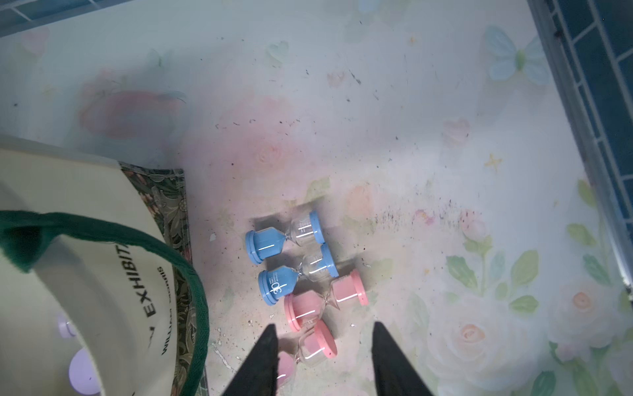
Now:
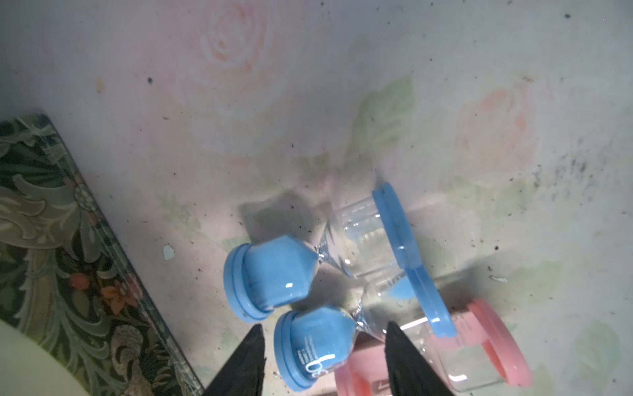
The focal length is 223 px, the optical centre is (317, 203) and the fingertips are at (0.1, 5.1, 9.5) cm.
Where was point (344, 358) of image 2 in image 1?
[290, 290]
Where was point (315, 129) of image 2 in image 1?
[292, 190]
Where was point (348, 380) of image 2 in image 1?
[290, 304]
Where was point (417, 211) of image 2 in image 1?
[331, 228]
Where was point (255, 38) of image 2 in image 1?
[275, 157]
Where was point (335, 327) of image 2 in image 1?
[288, 273]
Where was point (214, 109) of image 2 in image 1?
[254, 177]
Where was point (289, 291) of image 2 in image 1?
[272, 249]
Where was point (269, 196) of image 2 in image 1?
[268, 214]
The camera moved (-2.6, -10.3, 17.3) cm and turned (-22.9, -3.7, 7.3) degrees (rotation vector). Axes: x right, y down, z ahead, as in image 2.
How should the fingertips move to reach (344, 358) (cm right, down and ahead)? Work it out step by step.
In image 1: (290, 290)
Lens distortion: small
Without the rotation = (290, 290) rotated by (22.9, 3.7, -7.3) degrees = (311, 198)
Shift in y = 198 − 358 = -160 px
Pixels from centre = 198 − 203 = -5 px
Depth = (focal length × move down − pixels from centre × move ahead) / shift = (223 × (-10.3) − (-5) × 17.3) / (-160) = (-2296.9 − (-86.5)) / (-160) = -2210.4 / (-160) = 13.8 cm
Right of the camera ≈ 1.6 cm
Down from the camera ≈ 9.0 cm
From the fingertips = (right, down, depth) − fingertips = (1.6, 9.0, 13.8) − (0.1, 5.1, 9.5) = (1.5, 3.9, 4.3) cm
Between the fingers? no
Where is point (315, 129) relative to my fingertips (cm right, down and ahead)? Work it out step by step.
In image 1: (292, 190)
Lens distortion: small, but non-square pixels can throw off triangulation
Depth ≈ 13.0 cm
Right of the camera ≈ -0.1 cm
Down from the camera ≈ -4.0 cm
From the fingertips = (right, down, depth) − fingertips = (-0.1, -4.0, 13.0) − (0.1, 5.1, 9.5) = (-0.2, -9.1, 3.5) cm
Between the fingers? no
